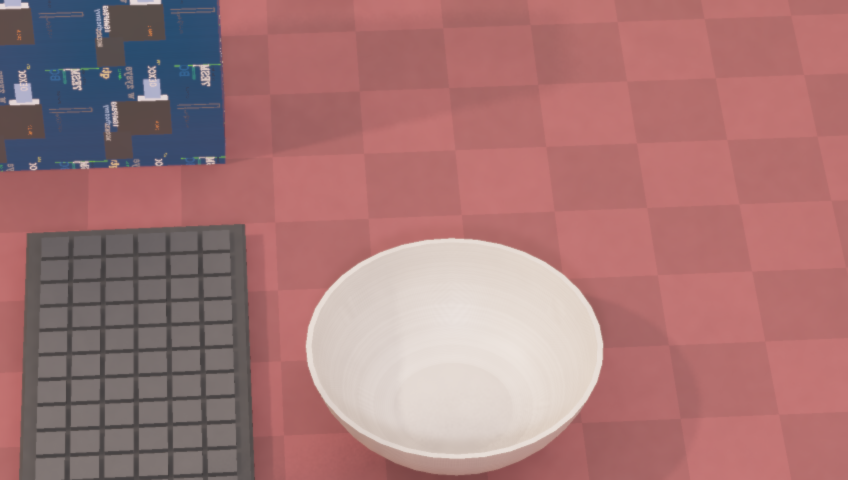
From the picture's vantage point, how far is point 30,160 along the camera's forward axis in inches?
74.25

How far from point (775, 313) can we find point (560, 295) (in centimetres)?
14.1

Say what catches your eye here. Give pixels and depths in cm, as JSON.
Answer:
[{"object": "bowl", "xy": [454, 354], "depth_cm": 178.3}]

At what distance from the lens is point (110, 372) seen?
5.760 feet

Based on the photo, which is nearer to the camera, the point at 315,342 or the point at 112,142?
the point at 315,342

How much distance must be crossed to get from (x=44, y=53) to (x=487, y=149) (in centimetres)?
28.2

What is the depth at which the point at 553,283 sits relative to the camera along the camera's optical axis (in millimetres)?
1760

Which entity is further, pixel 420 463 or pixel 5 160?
pixel 5 160

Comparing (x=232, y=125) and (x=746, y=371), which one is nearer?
(x=746, y=371)

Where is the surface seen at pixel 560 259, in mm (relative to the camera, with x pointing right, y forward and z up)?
(82, 1844, -12)

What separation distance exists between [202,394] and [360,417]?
0.300ft

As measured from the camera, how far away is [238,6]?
6.562 feet

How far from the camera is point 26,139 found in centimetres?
187.3

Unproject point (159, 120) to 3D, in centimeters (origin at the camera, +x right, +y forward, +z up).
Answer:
(-16.0, 186.8, 7.2)

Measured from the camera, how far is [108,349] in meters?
1.77

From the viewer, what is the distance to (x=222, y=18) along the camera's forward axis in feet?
6.54

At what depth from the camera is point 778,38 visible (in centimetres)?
198.3

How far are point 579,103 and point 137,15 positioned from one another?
0.30m
